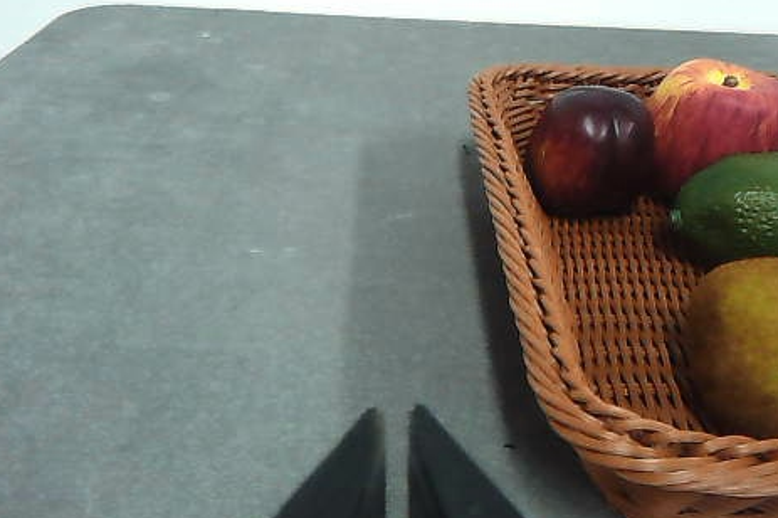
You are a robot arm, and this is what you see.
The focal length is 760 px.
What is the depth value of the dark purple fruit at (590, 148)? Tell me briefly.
Approximately 14.4 inches.
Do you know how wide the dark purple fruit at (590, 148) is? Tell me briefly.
Best guess: 2.4 inches.
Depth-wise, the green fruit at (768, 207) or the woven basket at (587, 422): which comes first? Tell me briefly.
The woven basket, by the look of it.
